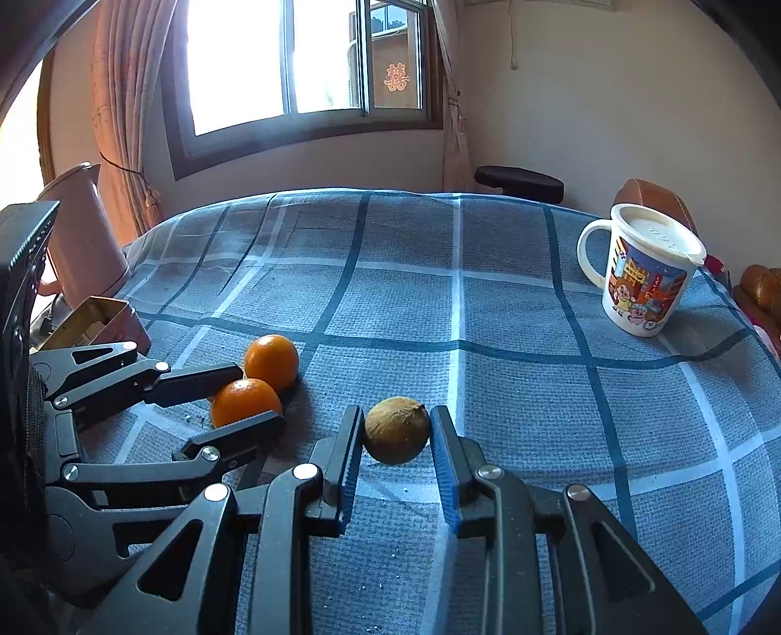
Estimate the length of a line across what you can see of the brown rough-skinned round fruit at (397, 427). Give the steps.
Actual size ≈ 2.7 cm
Edges: (397, 396), (397, 465)
Apparent size = 465 - 396 = 69 px
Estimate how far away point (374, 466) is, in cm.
14.1
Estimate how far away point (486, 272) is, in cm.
27.5
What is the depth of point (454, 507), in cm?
6.9
